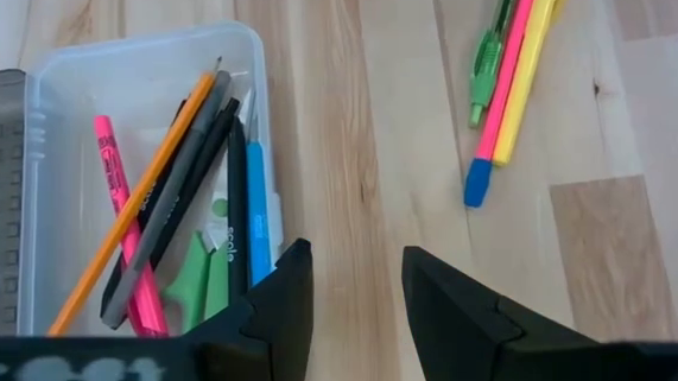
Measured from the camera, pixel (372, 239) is 21 cm away.
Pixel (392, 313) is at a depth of 20 cm.
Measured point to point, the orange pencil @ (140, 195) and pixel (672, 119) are 28 cm apart.
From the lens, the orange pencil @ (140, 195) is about 20 cm away.
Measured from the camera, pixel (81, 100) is 23 cm away.
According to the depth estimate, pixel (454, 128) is 22 cm from the camera.
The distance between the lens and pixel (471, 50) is 22 cm.
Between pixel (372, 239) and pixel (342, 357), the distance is 6 cm.
